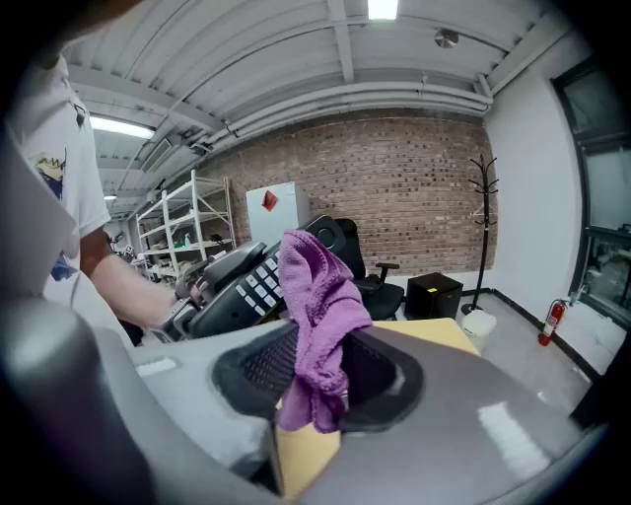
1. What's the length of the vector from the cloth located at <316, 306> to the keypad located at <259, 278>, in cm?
About 6.7 cm.
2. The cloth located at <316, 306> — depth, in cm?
9.5 cm, roughly.
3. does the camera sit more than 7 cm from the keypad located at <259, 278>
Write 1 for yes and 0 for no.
1
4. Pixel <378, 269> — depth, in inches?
It's about 73.3 in away.
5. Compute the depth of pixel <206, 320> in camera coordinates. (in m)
Estimated at 0.110 m.
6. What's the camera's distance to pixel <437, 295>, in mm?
I'd estimate 1066 mm.
